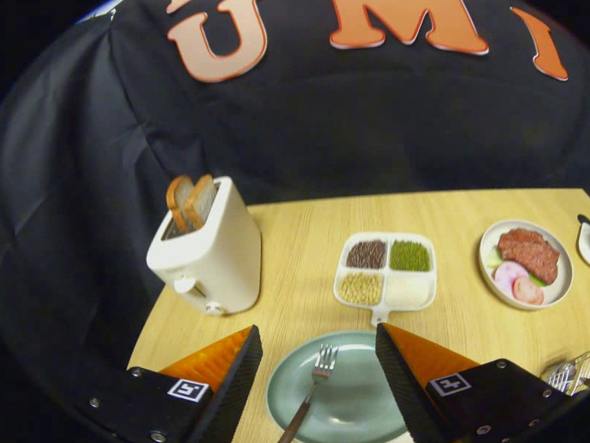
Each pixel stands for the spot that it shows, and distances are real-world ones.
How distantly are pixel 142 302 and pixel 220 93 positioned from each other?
3.082 ft

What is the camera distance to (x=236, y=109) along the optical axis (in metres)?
0.556

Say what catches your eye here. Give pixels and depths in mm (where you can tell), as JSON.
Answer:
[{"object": "white toaster", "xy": [207, 257], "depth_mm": 272}, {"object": "wire cutlery holder", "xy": [583, 373]}, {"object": "pale green plate", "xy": [354, 411]}, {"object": "metal fork", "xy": [310, 397], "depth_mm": 210}]

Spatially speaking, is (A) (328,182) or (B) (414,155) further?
(A) (328,182)

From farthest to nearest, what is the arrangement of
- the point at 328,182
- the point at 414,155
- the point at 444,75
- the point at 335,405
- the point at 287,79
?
1. the point at 328,182
2. the point at 414,155
3. the point at 287,79
4. the point at 444,75
5. the point at 335,405

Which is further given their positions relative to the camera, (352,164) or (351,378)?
(352,164)

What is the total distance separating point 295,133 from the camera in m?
0.577

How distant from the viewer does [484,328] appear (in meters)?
0.220

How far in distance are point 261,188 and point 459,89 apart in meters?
0.657

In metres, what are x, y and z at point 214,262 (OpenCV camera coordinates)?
(-0.100, 0.057, 0.281)

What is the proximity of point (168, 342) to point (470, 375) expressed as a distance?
0.432 metres

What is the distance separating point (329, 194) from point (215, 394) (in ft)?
2.216

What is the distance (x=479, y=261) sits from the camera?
0.296 meters

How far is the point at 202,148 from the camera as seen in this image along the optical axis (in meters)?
0.700

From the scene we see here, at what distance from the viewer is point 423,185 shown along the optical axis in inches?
22.88

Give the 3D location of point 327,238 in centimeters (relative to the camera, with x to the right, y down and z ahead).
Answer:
(6.5, 3.7, 46.9)

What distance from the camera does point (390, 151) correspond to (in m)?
0.539

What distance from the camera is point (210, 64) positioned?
1.470ft
